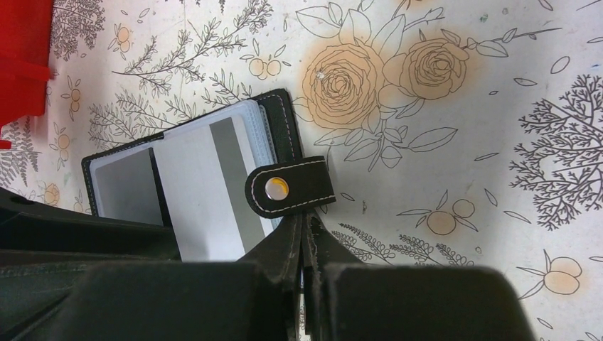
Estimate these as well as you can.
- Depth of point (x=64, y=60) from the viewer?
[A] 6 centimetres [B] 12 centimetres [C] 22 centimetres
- C
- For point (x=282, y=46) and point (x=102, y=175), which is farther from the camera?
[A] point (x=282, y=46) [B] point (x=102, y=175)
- B
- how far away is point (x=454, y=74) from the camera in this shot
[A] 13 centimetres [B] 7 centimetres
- A
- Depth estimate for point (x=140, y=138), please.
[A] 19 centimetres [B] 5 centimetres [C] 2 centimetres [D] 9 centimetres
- A
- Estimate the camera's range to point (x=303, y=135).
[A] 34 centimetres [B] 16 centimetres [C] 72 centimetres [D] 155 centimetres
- B
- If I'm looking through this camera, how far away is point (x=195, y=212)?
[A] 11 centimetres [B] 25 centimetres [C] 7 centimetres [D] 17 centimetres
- D
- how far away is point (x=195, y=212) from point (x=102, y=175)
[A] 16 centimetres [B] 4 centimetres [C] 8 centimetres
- C
